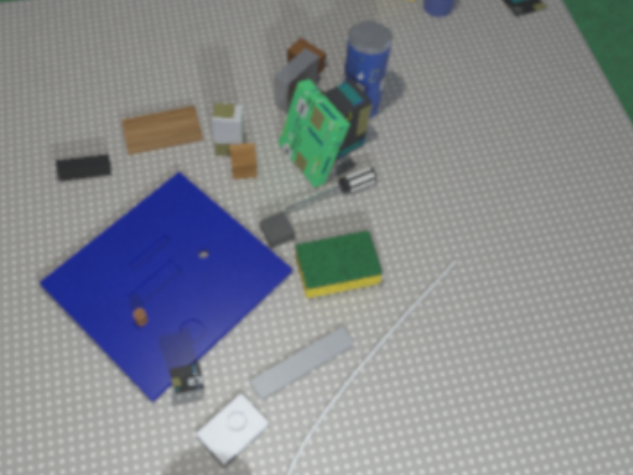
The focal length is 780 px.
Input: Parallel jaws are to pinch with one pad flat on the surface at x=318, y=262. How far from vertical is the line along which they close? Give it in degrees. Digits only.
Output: 0
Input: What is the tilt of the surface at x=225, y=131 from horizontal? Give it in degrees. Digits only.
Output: 90
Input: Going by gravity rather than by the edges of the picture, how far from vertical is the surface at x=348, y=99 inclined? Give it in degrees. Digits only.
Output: 89
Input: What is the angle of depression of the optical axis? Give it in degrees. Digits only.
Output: 60
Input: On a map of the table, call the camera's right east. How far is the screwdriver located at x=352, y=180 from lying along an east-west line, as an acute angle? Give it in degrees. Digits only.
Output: 27
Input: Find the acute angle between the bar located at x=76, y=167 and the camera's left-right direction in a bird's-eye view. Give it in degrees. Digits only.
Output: 11
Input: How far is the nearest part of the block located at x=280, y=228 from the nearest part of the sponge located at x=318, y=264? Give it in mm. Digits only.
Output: 20
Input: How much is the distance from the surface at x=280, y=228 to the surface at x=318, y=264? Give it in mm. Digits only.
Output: 69
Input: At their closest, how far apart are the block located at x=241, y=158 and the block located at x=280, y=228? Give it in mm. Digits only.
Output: 66
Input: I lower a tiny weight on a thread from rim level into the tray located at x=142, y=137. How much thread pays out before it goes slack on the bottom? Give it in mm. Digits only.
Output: 8
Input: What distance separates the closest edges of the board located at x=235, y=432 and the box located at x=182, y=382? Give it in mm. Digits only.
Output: 32
